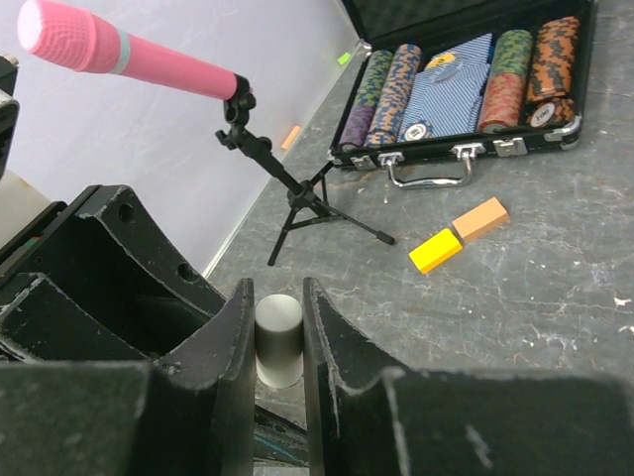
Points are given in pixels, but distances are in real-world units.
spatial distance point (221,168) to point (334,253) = 0.295 metres
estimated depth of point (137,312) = 0.168 metres
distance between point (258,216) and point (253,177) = 0.130 metres
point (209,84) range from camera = 0.418 metres
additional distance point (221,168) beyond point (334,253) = 0.178 metres
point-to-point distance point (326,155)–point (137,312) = 0.528 metres
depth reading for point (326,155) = 0.665 metres
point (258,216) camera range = 0.685 metres
